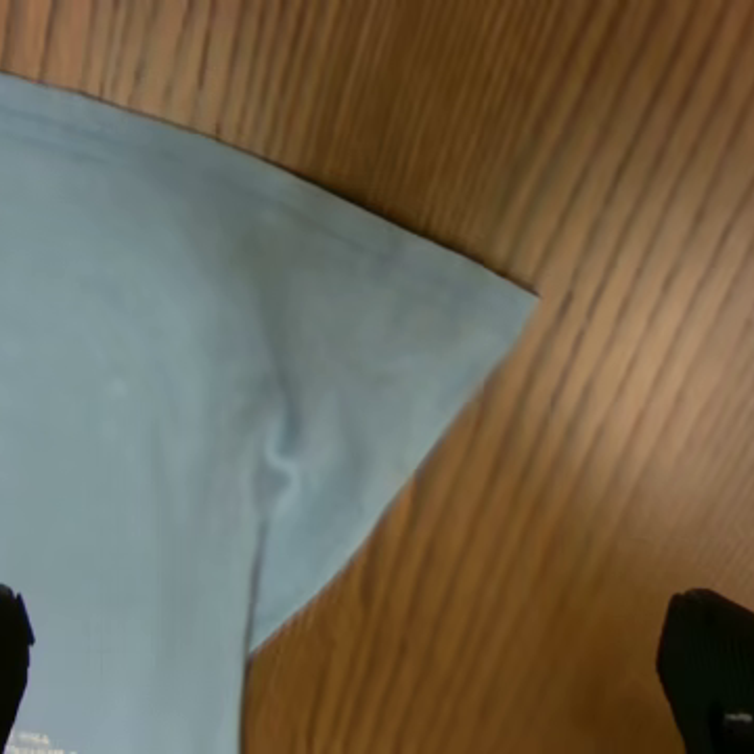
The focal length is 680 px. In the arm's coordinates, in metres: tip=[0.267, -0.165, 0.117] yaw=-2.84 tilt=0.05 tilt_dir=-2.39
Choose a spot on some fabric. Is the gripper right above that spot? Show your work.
Fabric: pixel (82, 369)
Spot straight below the gripper: (329, 326)
Offset right in the image ≈ -0.078 m
Offset up in the image ≈ -0.015 m
Image right, in the arm's axes = (cos(yaw), sin(yaw)) = (cos(-2.84), sin(-2.84)) = (-0.955, -0.297)
Image up, in the arm's axes = (-sin(yaw), cos(yaw)) = (0.297, -0.955)
Move = offset right × image right + offset up × image up = -0.078 × (-0.955, -0.297) + (-0.015) × (0.297, -0.955) = (0.070, 0.037) m
Goal = tip + move = (0.267, -0.165) + (0.070, 0.037) = (0.337, -0.128) m
Distance to move = √(0.070² + 0.037²) = 0.079 m
Lined up (within 0.02 m)? 0.079 ≥ 0.02, so no
